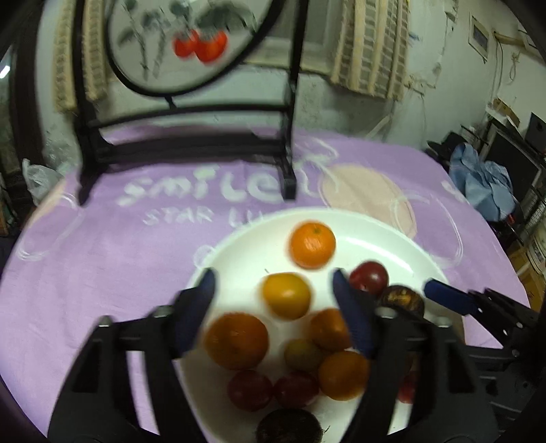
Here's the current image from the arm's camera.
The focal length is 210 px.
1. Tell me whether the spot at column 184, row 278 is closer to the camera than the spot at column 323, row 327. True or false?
False
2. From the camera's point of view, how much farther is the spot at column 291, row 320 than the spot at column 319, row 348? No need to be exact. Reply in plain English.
The spot at column 291, row 320 is 4 cm farther back.
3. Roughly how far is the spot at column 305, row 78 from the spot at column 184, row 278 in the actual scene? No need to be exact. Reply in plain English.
Close to 88 cm.
